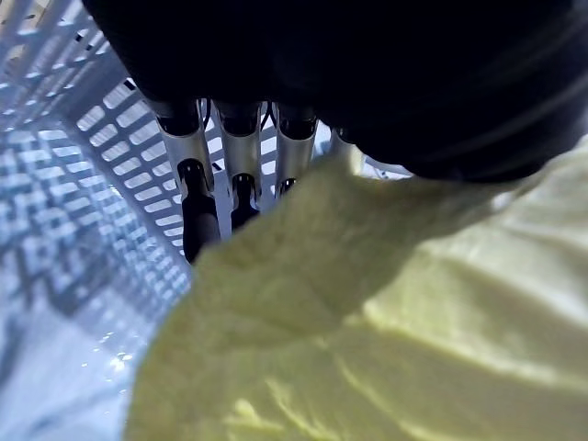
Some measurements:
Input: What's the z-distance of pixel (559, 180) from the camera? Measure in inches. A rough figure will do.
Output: Maybe 3 inches.
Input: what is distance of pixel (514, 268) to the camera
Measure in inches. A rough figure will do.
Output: Depth: 3 inches.
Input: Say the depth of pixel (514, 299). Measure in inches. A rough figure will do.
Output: 3 inches.
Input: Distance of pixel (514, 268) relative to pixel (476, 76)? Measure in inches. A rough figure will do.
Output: 2 inches
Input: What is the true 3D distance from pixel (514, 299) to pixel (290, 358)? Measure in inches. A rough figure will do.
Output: Roughly 2 inches in a straight line.
